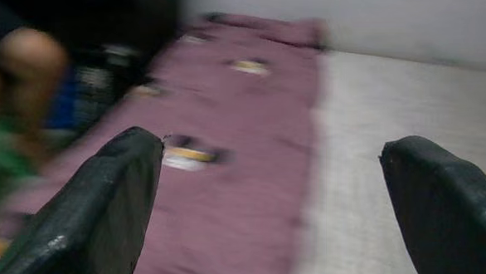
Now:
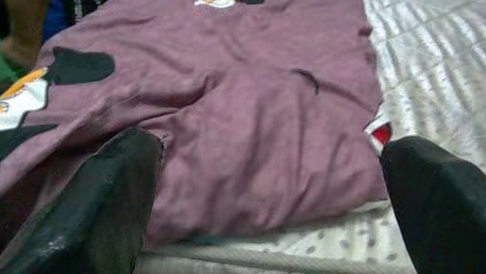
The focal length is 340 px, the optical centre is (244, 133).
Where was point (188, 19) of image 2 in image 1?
hidden
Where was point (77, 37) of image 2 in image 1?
[43, 196]
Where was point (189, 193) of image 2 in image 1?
out of view
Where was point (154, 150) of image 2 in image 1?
on the gripper
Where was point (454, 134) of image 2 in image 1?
out of view
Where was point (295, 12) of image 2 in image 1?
[244, 184]
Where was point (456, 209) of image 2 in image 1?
on the gripper
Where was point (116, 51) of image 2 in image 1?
hidden
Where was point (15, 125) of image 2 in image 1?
out of view
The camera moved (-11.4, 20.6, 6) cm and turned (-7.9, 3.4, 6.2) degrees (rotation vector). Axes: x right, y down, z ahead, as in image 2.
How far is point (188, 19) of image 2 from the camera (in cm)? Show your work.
In image 1: hidden, so can't triangulate
Depth by eye ≈ 53.7 cm
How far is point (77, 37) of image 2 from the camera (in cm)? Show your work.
In image 1: (43, 196)
Lens distortion: small
With the camera's turn undone = (43, 196) rotated by (7.9, -3.4, -6.2) degrees = (25, 173)
Disparity in y = 173 - 37 = 136 px
Pixels from centre = 173 - 133 = 40 px
Depth = (focal length × move down - pixels from centre × move ahead) / disparity = (340 × 20.6 - 40 × 6) / 136 = (7004 - 240) / 136 = 6764 / 136 = 49.7 cm
